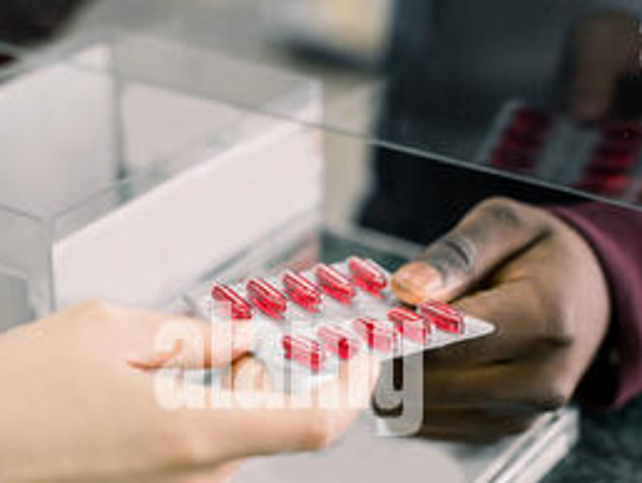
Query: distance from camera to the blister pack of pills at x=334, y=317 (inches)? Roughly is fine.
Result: It's 27 inches away.
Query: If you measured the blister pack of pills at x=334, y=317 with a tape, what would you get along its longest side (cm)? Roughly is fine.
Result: Around 12 centimetres, longest side.
